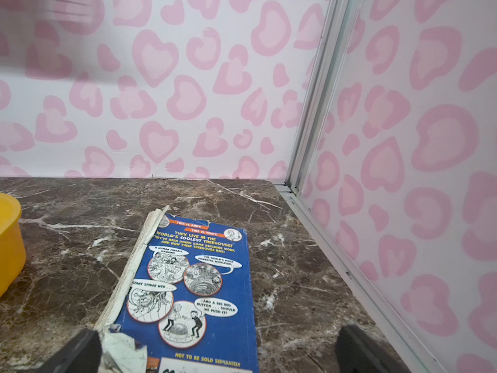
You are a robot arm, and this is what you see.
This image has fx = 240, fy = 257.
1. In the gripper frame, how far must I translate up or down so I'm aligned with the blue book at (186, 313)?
You'd move 8.2 cm down.
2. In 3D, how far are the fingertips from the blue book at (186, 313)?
Looks like 12.0 cm.
